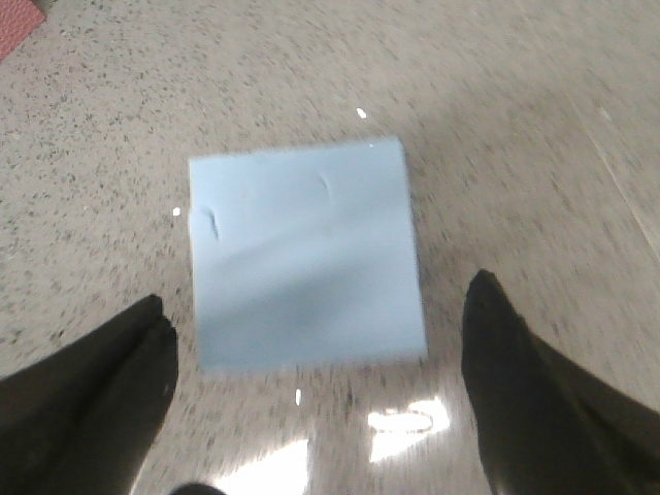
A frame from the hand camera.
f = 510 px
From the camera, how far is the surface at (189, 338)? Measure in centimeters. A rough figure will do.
~24 centimeters
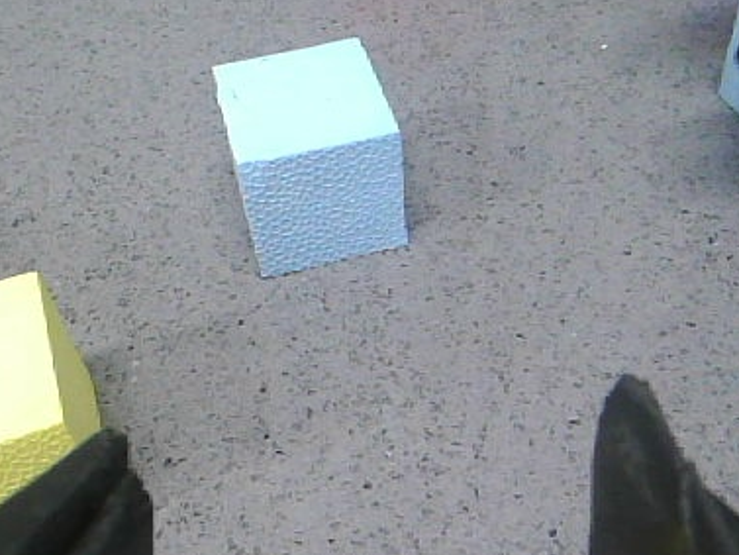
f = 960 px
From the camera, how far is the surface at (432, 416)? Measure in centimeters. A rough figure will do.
~33 centimeters
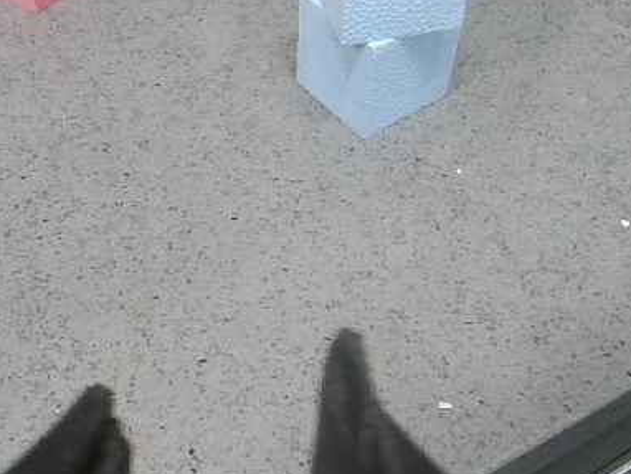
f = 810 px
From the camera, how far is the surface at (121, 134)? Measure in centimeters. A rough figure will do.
~43 centimeters
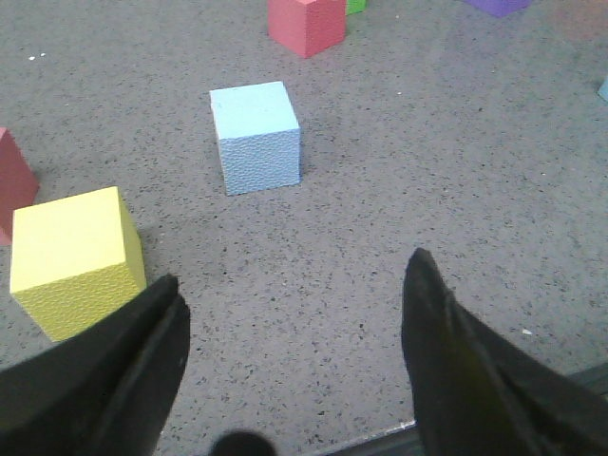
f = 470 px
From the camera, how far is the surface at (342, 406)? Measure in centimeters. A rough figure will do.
~27 centimeters
